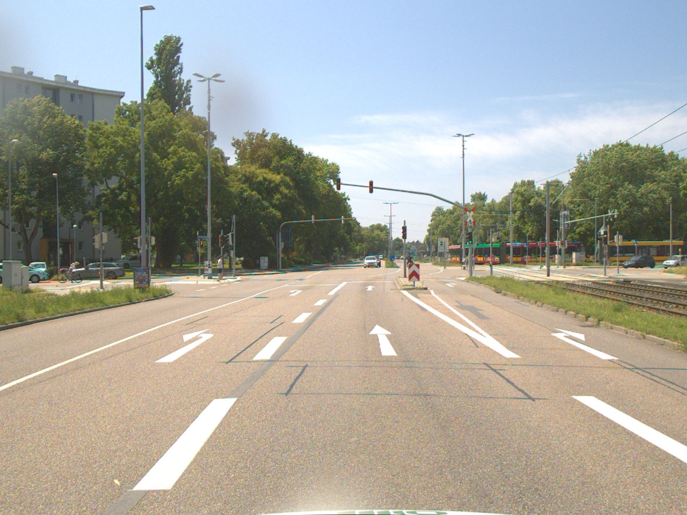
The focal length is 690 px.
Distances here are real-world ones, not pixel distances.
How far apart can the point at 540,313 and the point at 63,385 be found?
557 inches

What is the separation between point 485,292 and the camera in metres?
30.5

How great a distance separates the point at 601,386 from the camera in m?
8.50

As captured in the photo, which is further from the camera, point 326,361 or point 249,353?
point 249,353

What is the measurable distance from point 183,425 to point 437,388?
3.06m

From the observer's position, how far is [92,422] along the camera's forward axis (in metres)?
6.74

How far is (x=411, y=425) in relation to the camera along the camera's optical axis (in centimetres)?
637

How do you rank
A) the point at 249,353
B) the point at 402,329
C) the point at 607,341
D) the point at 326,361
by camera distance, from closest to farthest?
the point at 326,361 < the point at 249,353 < the point at 607,341 < the point at 402,329

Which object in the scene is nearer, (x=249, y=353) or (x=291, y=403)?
(x=291, y=403)

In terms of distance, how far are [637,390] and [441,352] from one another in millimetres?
3609

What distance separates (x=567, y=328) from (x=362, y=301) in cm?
950

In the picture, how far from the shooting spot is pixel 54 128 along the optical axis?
233 ft

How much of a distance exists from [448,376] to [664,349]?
5435 millimetres

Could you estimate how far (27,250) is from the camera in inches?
2901

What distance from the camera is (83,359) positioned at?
37.3ft

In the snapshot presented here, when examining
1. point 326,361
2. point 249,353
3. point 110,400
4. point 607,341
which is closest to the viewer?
point 110,400

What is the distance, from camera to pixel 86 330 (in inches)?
645

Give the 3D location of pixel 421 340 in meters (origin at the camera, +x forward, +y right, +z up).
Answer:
(12.96, 1.46, -1.48)

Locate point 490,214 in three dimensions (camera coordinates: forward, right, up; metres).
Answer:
(48.26, 10.24, 2.88)

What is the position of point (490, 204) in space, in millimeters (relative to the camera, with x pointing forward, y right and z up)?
(48233, 10249, 3490)

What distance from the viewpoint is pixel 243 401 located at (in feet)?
24.5

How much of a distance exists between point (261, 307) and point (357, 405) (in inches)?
606

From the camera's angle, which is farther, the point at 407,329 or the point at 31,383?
the point at 407,329
